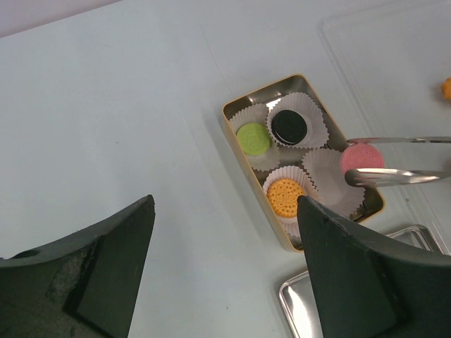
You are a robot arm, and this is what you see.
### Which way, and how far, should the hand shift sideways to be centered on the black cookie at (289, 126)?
Right 8.0 cm.

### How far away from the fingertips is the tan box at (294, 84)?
25.1 cm.

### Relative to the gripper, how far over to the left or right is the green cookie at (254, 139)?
Right 3.7 cm.

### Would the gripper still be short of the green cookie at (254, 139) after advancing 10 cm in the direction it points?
Yep.

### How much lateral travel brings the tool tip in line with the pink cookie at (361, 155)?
Right 14.1 cm.

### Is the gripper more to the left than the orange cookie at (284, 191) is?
Yep.

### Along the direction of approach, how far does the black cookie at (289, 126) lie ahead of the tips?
18.4 cm.

